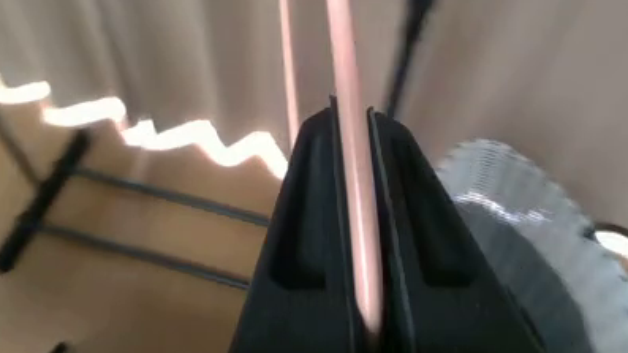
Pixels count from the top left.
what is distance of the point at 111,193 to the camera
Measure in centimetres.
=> Somewhere near 118.1 cm.
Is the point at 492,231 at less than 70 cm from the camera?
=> No
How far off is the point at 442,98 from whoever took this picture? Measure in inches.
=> The depth is 41.1 in.
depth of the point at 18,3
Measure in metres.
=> 1.038 m, roughly.
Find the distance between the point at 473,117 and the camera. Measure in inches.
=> 41.7 in.
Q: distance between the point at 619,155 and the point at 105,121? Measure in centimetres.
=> About 114.2 cm.
